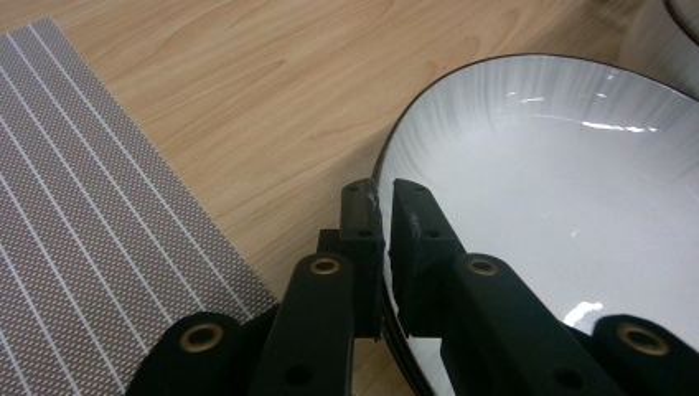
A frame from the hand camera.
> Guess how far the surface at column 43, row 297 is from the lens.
Around 0.148 metres.
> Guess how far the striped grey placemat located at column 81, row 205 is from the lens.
Around 0.168 metres.
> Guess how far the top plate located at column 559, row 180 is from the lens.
Around 0.175 metres.
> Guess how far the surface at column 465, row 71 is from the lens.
Around 0.165 metres.
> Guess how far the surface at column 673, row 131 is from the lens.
Around 0.166 metres.
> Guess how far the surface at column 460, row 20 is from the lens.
Around 0.251 metres.
